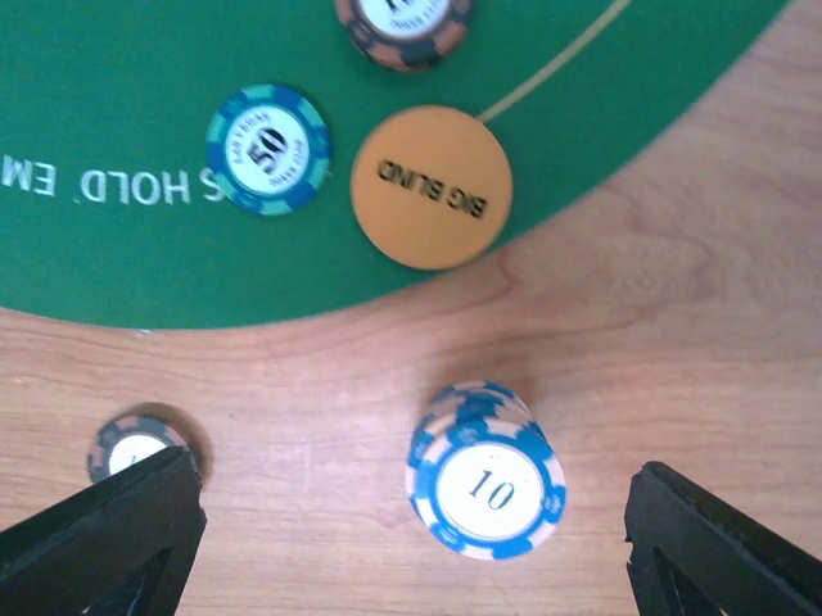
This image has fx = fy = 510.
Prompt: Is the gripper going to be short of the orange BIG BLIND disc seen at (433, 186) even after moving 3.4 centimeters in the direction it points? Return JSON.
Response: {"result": true}

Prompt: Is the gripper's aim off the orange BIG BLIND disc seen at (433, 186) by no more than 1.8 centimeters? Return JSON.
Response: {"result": false}

